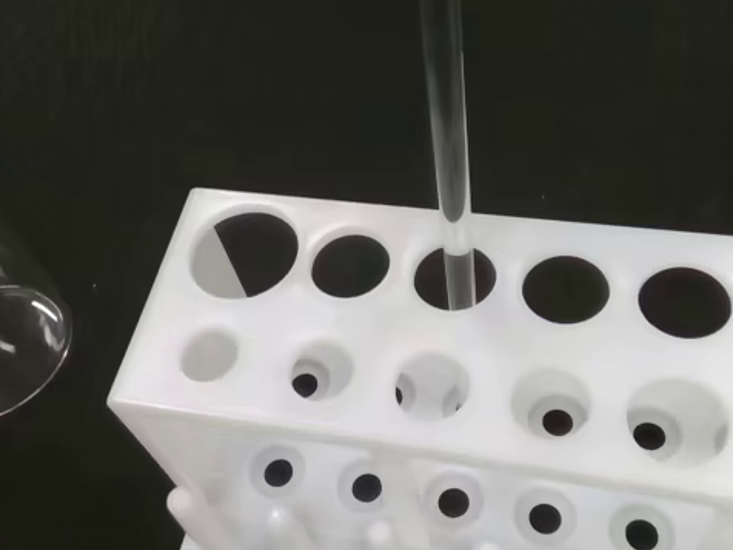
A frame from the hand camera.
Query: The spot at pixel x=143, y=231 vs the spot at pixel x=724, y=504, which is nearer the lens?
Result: The spot at pixel x=724, y=504.
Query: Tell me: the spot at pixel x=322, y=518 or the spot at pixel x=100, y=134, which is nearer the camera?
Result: The spot at pixel x=322, y=518.
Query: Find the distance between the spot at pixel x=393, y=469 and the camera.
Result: 9.5 inches.
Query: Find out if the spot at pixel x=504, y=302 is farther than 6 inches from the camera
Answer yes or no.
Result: Yes.
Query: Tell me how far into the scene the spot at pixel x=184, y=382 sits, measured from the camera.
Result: 9.4 inches.
